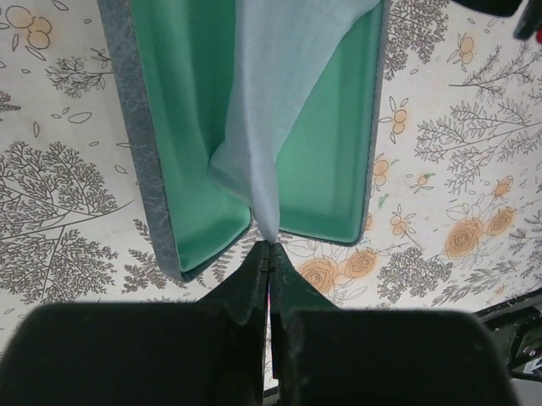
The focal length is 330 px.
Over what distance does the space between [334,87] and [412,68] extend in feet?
0.375

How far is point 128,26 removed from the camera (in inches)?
4.27

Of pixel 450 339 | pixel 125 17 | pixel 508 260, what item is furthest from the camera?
pixel 508 260

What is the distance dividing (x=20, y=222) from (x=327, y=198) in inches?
6.41

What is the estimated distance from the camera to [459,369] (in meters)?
0.030

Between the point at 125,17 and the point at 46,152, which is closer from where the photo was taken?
the point at 125,17

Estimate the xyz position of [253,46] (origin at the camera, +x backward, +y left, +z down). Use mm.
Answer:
(-111, 6, -54)

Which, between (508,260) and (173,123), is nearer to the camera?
(173,123)

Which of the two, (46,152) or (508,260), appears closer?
(46,152)

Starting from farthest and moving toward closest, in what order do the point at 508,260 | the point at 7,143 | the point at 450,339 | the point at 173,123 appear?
the point at 508,260
the point at 7,143
the point at 173,123
the point at 450,339

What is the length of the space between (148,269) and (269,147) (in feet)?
0.429

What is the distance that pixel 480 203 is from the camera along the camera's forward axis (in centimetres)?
28.4

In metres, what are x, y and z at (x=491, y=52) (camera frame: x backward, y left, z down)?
(-0.221, -0.149, -0.105)

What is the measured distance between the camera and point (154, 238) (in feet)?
0.491

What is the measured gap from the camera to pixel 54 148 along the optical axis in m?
0.165

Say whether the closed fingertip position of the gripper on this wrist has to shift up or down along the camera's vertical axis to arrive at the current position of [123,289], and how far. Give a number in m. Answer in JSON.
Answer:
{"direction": "down", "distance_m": 0.035}

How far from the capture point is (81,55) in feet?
0.501

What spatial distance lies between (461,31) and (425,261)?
18.3 centimetres

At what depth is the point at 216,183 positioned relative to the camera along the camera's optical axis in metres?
0.164

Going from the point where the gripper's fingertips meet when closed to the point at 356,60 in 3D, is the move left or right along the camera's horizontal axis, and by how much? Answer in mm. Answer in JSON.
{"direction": "right", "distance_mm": 32}

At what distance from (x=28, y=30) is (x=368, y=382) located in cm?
18.7

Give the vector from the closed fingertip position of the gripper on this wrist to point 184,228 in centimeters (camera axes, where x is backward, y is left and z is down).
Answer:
(-1.3, 4.1, -0.8)

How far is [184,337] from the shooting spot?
3.1cm

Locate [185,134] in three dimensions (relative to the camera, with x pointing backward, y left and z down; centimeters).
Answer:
(-14.6, 3.8, -3.2)

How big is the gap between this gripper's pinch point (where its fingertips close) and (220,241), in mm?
44

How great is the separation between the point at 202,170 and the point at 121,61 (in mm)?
61

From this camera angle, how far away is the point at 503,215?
0.300 metres
